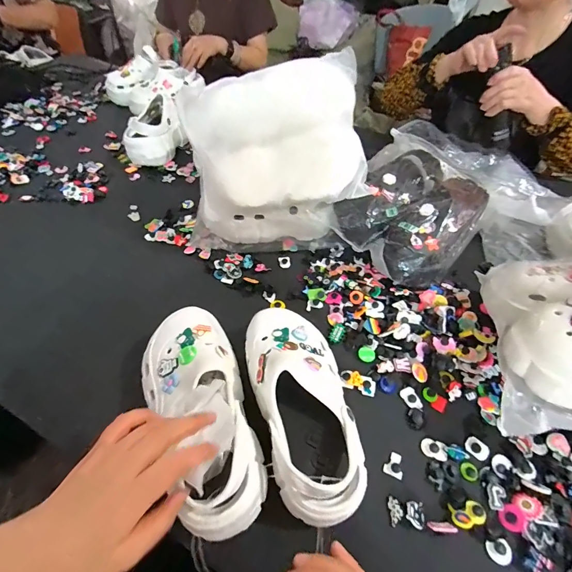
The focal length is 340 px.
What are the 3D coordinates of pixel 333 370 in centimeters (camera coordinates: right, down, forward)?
(6.2, 10.9, 43.6)

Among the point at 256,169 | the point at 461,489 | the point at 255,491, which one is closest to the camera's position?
the point at 255,491

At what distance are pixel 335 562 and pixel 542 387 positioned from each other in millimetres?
294

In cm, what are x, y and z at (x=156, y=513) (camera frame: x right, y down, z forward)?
(-10.2, 18.0, 26.7)

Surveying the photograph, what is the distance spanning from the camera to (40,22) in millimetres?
1539

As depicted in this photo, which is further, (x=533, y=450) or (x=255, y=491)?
(x=533, y=450)

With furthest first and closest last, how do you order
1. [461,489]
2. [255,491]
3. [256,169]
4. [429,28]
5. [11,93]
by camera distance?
1. [429,28]
2. [11,93]
3. [256,169]
4. [461,489]
5. [255,491]

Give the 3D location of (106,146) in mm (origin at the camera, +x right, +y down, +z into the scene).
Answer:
(-466, -362, 876)

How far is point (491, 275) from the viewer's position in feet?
1.640

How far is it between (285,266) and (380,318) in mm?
194

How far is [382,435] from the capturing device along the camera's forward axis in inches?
17.21

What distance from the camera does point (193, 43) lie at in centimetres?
98.8

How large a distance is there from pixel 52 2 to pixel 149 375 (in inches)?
78.06

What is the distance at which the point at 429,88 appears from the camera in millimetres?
830

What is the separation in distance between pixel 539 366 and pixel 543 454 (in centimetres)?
13.0

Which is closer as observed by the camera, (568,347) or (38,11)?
(568,347)

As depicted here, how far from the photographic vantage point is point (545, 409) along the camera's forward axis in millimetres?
364

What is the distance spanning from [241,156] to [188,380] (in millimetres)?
339

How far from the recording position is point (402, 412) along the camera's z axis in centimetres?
45.2

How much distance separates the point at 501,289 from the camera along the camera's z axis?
47.3 cm

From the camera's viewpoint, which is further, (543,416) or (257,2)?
(257,2)

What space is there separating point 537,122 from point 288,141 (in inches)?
23.66

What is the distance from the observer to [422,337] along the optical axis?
51.4 cm
